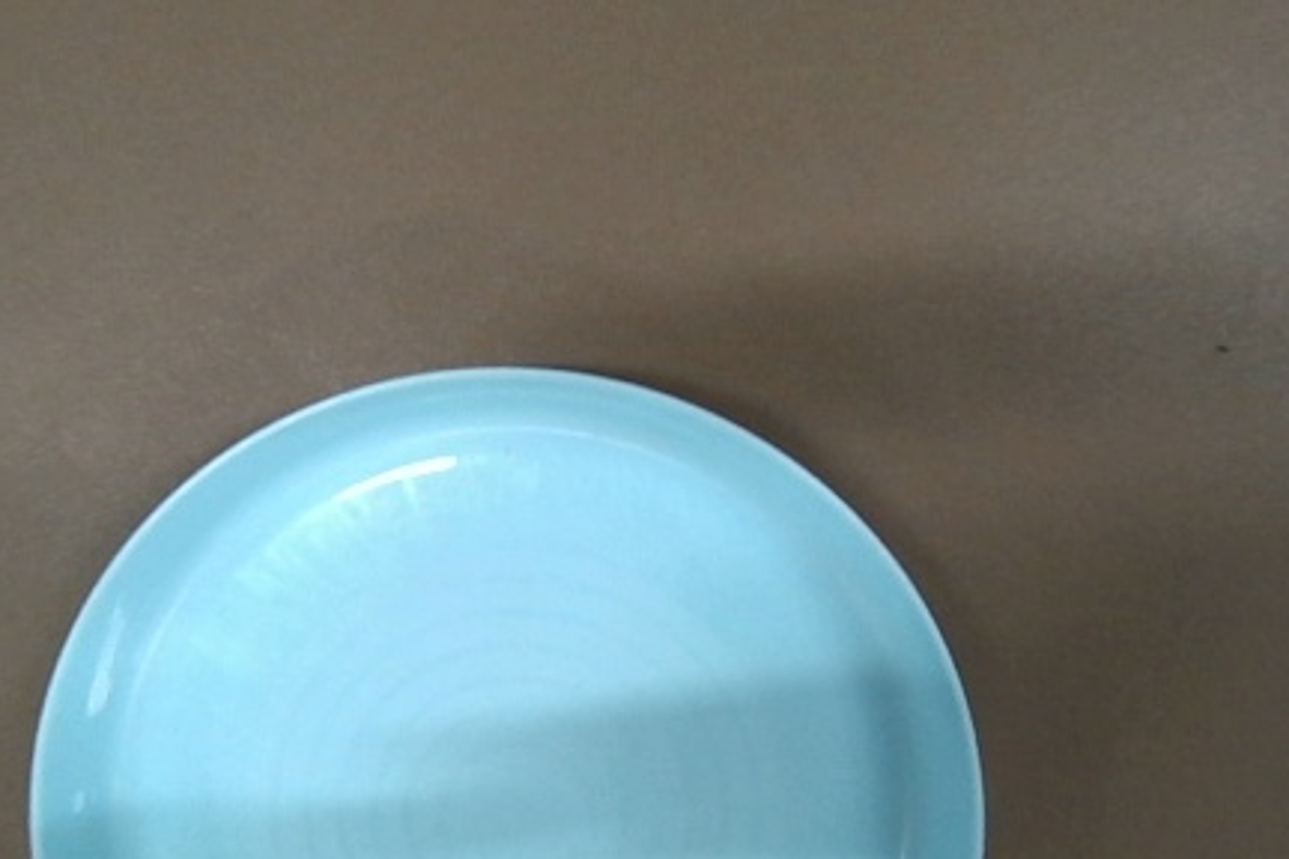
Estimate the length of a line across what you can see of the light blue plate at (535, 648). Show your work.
Physical size ~ 17.4 cm
Edges: (47, 709), (963, 695)
Size in the image = sqrt((963 - 47)**2 + (709 - 695)**2) = 916 px
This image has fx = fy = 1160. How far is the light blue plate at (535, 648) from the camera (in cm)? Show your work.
Distance from the camera = focal length * physical size / size in the image = 1160 * 17.4 / 916 = 22.0 cm
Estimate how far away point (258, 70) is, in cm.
21.8
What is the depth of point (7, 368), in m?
0.23
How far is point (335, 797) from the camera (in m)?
0.24
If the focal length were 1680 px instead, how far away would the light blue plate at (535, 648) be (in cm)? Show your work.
Distance from the camera = focal length * physical size / size in the image = 1680 * 17.4 / 916 = 31.9 cm
